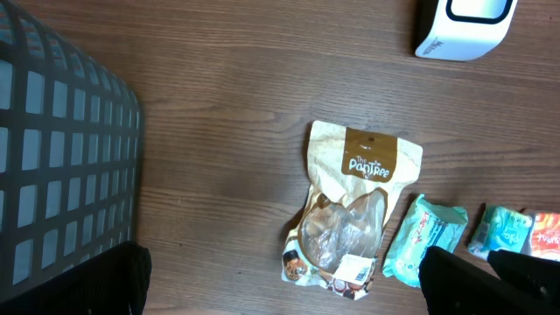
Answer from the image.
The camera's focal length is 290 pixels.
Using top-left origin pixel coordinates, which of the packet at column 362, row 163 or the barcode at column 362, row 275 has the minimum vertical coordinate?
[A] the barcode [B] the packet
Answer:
[B] the packet
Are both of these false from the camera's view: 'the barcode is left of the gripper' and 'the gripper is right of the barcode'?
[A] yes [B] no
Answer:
[A] yes
